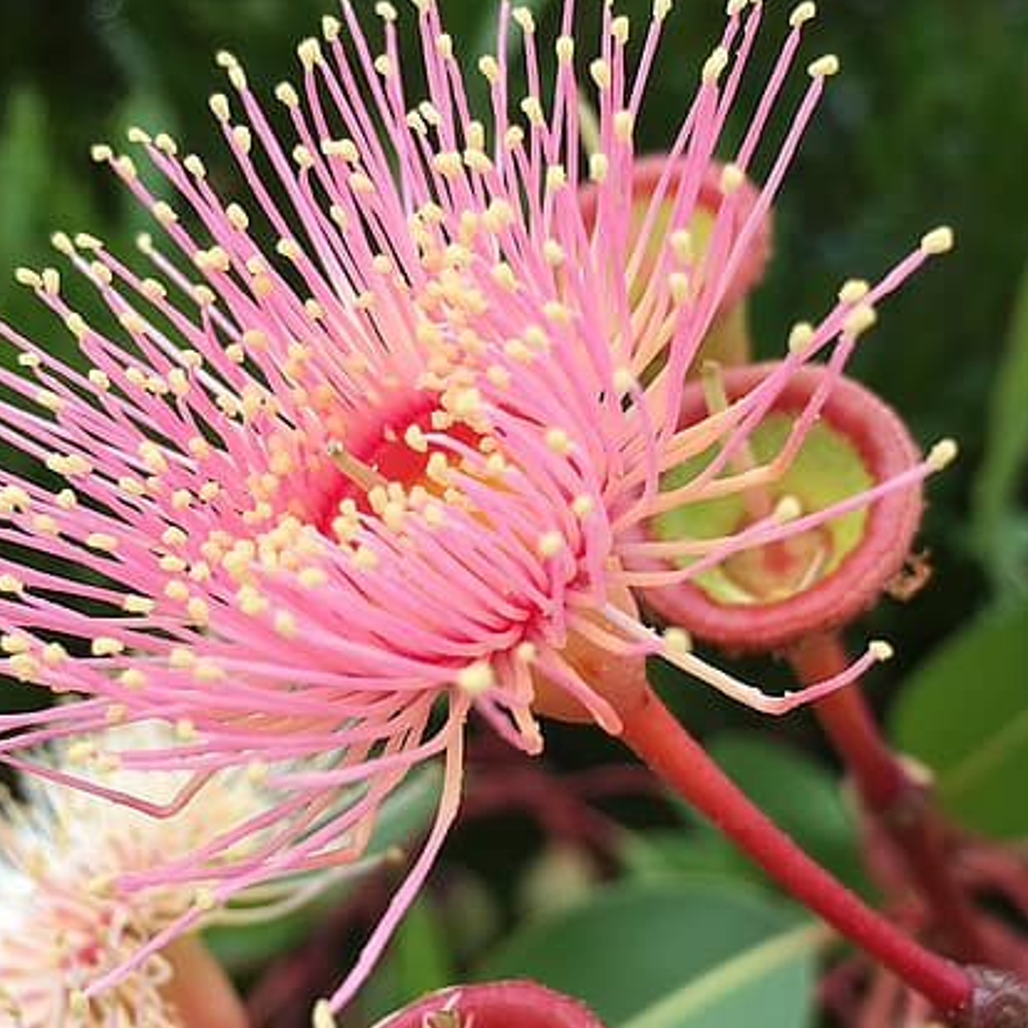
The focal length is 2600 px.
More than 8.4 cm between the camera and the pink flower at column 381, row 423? Yes
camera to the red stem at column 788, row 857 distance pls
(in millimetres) 118 mm
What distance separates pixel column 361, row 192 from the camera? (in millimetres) 129 mm
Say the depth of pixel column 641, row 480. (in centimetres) 12.4 cm
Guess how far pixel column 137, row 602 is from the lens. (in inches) 4.8 in
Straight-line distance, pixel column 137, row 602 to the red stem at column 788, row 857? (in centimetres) 3.3 cm
